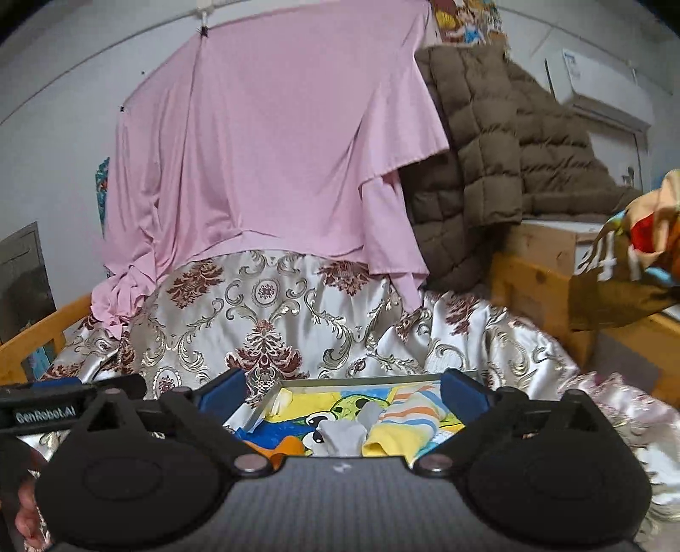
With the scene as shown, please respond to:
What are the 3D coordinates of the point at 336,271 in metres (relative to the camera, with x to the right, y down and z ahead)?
(-0.015, -0.053, 0.706)

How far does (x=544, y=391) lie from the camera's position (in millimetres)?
325

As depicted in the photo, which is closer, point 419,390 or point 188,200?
point 419,390

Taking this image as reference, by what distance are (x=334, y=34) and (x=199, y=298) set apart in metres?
1.006

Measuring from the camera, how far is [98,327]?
0.623m

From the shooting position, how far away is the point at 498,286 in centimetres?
61.8

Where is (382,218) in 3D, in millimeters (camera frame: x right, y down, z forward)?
(91, -179, 710)

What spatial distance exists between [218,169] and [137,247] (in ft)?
1.353

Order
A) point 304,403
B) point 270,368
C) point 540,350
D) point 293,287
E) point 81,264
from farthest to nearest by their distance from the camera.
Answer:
point 81,264 → point 293,287 → point 270,368 → point 304,403 → point 540,350

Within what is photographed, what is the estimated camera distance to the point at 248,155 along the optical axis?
0.925 meters

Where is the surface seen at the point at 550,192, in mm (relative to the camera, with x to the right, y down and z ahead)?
(443, -221, 543)

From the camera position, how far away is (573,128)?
0.565m

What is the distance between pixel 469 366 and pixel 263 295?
16.90 inches

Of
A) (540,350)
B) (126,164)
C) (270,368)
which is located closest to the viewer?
(540,350)

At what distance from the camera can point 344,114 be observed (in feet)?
3.008

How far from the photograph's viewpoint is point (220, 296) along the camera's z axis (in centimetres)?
65.0

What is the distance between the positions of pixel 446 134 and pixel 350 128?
418 mm

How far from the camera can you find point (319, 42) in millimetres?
852

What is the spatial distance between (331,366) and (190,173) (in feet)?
2.703

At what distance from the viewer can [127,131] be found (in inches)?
34.14

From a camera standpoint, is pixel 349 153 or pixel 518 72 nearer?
pixel 518 72

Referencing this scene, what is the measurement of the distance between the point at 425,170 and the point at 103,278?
1280 millimetres

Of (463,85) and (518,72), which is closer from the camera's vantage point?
(463,85)
